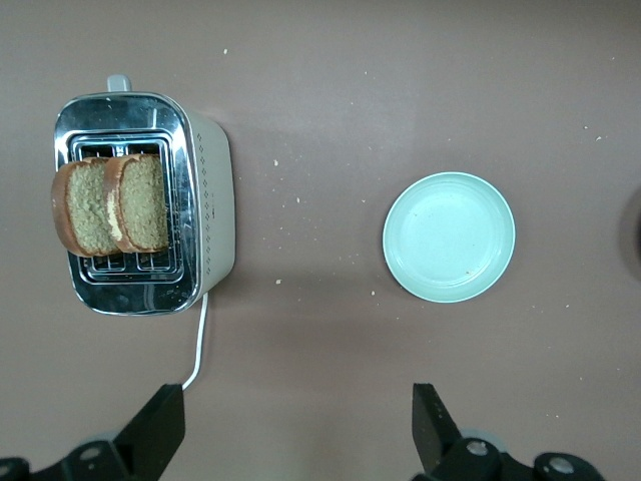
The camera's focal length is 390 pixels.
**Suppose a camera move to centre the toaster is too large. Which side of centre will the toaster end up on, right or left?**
Right

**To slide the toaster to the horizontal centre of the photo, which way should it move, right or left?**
Right

